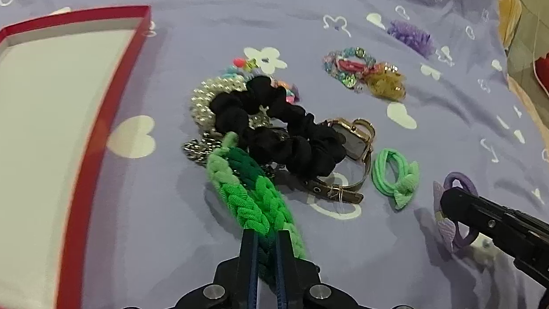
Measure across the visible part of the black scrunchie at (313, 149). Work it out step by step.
Real size ≈ 8.2 cm
Opposite edges: (228, 92), (330, 172)
Size in the image = √((330 − 228)² + (172 − 92)²) = 130 px
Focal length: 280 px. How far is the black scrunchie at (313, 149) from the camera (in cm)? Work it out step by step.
Distance from the camera = focal length × real size ÷ size in the image = 280 × 8.2 ÷ 130 = 17.7 cm
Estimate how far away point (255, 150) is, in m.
0.159
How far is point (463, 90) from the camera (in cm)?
31.5
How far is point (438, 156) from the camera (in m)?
0.230
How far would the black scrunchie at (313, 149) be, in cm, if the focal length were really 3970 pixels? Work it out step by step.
Distance from the camera = focal length × real size ÷ size in the image = 3970 × 8.2 ÷ 130 = 250.4 cm
